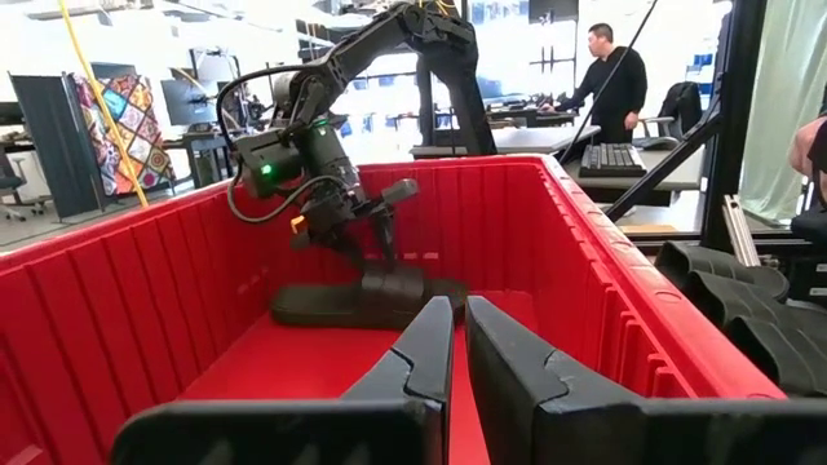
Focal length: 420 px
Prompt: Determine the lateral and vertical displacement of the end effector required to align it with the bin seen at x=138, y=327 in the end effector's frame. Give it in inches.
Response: 11.1 inches left / 6.5 inches down.

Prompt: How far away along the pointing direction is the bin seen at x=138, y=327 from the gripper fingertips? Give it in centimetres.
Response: Roughly 25.2 centimetres.

